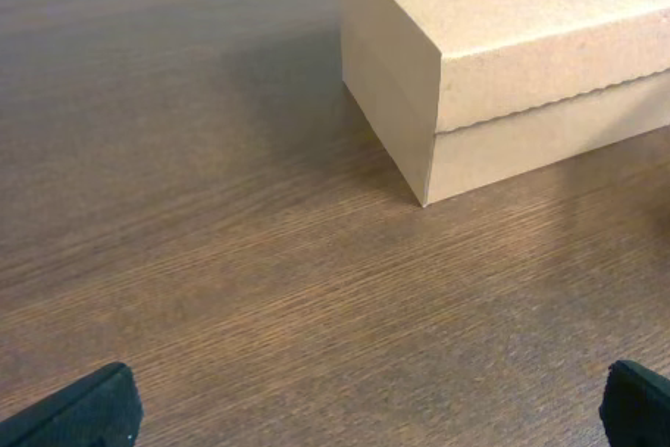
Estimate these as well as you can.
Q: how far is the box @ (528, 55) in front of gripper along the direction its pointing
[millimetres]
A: 155 mm.
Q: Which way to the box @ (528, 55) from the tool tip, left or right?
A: Right.
